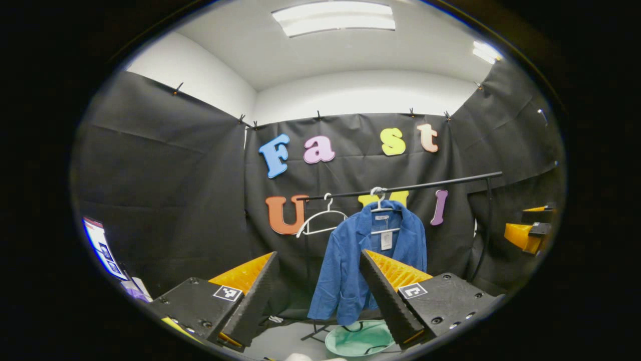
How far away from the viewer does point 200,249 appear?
58.1cm

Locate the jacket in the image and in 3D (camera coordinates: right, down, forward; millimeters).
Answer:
(348,257), at (99, 292, 491)

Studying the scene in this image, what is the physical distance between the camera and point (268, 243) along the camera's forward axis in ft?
3.082

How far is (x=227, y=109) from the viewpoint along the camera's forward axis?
1.301 m

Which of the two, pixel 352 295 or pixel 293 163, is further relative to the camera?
pixel 293 163

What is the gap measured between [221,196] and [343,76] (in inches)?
78.83

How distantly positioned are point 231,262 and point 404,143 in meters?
1.437

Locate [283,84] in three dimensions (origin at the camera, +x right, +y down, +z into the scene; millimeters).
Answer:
(-494, -1492, 1720)

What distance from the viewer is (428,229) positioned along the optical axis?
845 mm

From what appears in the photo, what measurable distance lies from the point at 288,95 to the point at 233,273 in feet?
6.774

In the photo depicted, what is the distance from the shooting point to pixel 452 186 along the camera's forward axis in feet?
2.707

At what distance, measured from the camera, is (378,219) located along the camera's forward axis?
1.756ft

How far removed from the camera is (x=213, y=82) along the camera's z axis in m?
1.039

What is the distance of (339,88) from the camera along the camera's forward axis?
1.539m

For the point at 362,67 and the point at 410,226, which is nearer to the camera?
the point at 410,226

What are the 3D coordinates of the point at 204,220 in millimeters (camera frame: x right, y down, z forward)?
(-608, 221, 660)

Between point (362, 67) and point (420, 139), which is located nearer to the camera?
point (420, 139)

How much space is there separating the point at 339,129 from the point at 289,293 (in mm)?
1380
